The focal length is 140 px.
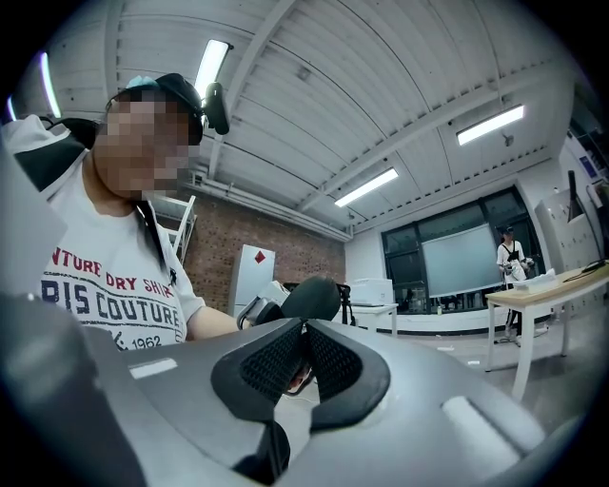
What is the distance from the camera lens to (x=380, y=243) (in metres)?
3.490

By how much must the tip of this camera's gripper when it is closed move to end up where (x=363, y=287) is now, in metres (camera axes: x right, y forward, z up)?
(0.551, 1.169, -0.349)

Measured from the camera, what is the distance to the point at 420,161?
1.823 metres

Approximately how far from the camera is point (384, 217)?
334.0 centimetres

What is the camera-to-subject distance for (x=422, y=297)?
2.500 m

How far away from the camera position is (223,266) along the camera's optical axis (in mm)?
2320

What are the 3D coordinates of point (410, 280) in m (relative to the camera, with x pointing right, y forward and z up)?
(2.397, 2.806, -0.796)

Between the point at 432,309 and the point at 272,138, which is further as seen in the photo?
the point at 432,309

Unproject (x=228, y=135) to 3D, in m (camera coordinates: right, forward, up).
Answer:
(-1.133, 1.677, 1.628)

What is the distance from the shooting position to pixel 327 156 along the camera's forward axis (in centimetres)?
206.3

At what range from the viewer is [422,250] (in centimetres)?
272.6

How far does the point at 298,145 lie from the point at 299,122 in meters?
0.362

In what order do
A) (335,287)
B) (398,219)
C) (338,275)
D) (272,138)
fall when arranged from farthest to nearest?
(338,275) > (398,219) > (272,138) > (335,287)

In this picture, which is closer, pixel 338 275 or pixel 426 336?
pixel 426 336

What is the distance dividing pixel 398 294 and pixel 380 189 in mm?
2406

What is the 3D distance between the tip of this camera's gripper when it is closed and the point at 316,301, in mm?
32

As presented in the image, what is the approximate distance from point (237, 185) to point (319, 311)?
3.195 m

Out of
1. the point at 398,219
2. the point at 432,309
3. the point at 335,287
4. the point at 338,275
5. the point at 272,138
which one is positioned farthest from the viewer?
the point at 338,275

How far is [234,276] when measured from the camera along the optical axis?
2117mm

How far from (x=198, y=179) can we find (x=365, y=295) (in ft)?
10.400

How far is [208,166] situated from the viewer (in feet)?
7.063

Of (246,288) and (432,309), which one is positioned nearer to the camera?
(246,288)

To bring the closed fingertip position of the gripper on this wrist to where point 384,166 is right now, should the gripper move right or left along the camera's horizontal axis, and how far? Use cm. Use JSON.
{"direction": "right", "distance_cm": 136.2}

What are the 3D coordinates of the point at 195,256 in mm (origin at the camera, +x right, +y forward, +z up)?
(-1856, 2087, -188)

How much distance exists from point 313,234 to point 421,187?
8.839 ft

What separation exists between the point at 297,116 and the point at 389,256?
138.08 inches

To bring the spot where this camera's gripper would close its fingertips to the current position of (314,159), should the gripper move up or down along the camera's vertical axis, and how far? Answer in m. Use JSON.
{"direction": "up", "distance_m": 1.451}
